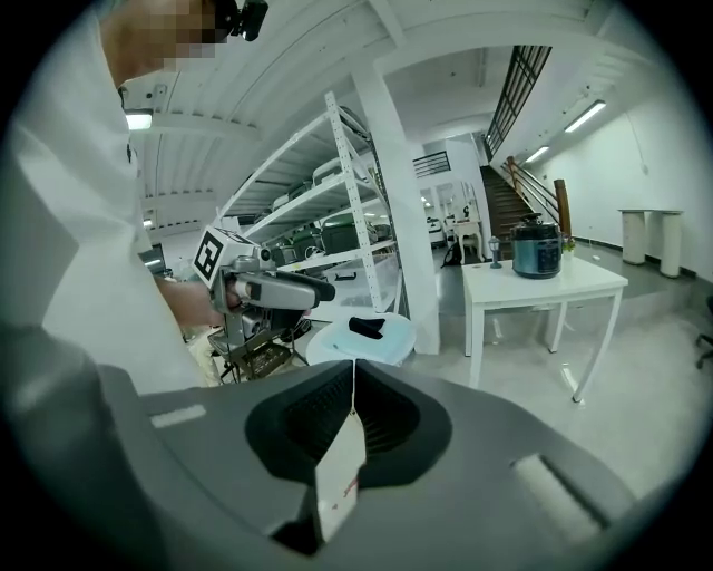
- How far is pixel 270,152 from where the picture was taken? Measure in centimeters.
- 195.8 cm
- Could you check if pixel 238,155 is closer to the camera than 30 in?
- No
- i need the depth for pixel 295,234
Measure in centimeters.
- 134.3 cm
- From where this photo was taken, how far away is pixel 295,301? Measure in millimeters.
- 177 mm
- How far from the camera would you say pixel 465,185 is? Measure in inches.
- 111.6 in
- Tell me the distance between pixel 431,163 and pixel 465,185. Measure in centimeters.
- 393.7 cm
